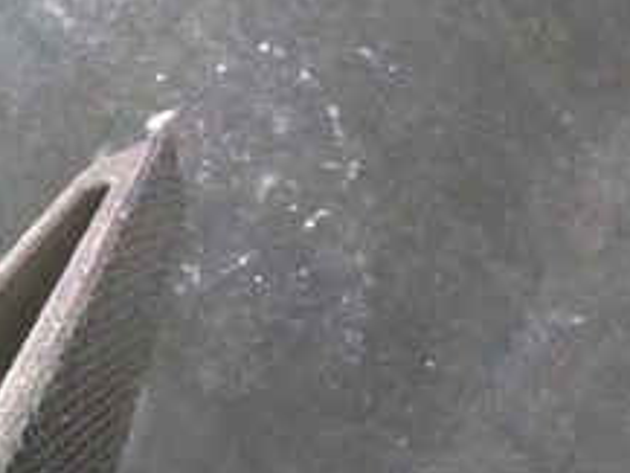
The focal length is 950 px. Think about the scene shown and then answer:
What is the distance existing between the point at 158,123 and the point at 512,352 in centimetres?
12.5

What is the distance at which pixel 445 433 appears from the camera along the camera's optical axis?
267mm

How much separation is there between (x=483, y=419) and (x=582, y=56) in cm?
10.4

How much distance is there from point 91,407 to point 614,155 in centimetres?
18.0

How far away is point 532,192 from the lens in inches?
10.01

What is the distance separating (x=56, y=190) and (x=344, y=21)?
0.343 ft

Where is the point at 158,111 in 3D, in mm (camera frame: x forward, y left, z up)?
(292, 45, 37)

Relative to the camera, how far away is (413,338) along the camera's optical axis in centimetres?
26.9

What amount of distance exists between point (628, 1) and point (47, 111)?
17.7 centimetres

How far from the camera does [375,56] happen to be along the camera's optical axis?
10.53 inches

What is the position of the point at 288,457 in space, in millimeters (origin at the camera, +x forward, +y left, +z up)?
(284, 7, -65)

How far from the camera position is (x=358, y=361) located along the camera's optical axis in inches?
10.84

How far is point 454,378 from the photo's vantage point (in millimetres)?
266

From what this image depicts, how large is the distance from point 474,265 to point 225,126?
8.5 centimetres

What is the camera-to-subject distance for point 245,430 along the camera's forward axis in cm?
28.9

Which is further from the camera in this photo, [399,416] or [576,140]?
[399,416]

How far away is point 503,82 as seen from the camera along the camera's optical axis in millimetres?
255

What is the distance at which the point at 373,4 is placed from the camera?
26.7cm

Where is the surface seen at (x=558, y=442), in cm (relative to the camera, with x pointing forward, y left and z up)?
(25.6, -6.8, -5.7)
